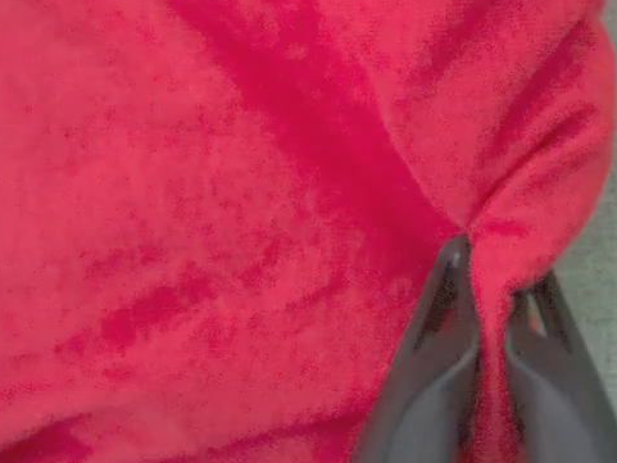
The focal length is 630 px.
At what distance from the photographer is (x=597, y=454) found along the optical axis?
0.060 m

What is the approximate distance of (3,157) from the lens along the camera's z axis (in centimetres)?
13.7

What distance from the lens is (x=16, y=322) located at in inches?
5.36

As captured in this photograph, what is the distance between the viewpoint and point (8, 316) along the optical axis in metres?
0.136

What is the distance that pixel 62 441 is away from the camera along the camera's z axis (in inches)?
5.57

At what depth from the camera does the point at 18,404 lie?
14.0cm
